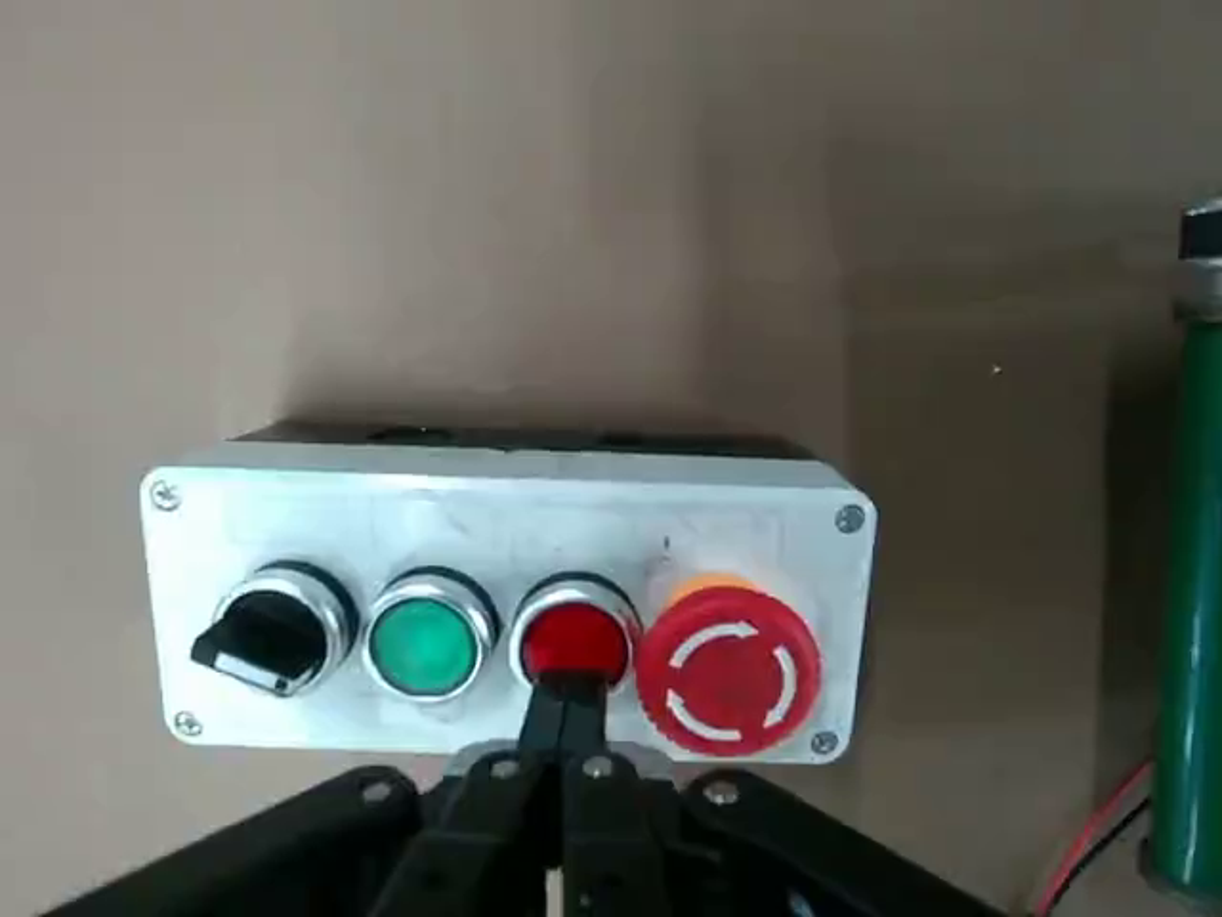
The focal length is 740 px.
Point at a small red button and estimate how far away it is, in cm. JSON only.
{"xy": [573, 642], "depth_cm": 16.3}
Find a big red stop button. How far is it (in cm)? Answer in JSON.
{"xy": [728, 667], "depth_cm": 15.4}
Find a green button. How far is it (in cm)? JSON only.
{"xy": [428, 642], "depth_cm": 16.3}
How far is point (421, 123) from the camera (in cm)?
21.1
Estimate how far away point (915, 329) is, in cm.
22.5
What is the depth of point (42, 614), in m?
0.243
